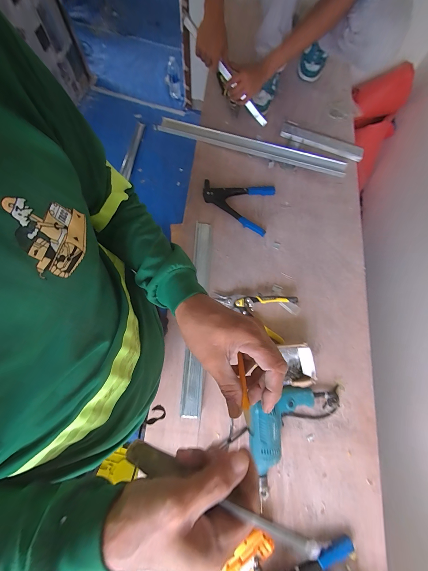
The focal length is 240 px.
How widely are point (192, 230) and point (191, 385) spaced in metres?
0.459

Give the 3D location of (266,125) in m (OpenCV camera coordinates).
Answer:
(0.183, -0.557, 0.826)

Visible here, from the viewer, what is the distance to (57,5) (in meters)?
1.334

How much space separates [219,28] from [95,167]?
28.19 inches

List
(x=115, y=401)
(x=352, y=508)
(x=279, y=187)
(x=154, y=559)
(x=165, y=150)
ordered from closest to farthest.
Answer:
(x=154, y=559) < (x=115, y=401) < (x=352, y=508) < (x=279, y=187) < (x=165, y=150)

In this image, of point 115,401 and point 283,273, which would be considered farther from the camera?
point 283,273

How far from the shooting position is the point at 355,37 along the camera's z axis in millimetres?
595

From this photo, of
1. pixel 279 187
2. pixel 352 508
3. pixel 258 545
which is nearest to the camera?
pixel 258 545

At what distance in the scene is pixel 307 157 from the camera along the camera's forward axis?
80.1cm

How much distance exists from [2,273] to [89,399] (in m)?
0.158

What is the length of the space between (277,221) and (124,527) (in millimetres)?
770

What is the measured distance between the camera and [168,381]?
0.629m

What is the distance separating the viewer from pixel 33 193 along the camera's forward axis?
0.623ft

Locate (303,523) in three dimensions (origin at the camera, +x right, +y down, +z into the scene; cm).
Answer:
(20.8, 55.4, 55.3)

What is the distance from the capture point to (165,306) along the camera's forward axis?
348 mm

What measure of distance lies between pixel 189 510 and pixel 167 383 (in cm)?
45.8

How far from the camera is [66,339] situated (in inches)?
9.09

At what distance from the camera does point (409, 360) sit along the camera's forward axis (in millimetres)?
1712

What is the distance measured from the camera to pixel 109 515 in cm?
20.7

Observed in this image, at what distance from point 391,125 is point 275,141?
821mm

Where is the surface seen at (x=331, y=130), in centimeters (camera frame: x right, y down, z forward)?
(41.0, -53.9, 82.9)

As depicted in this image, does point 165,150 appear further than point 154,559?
Yes
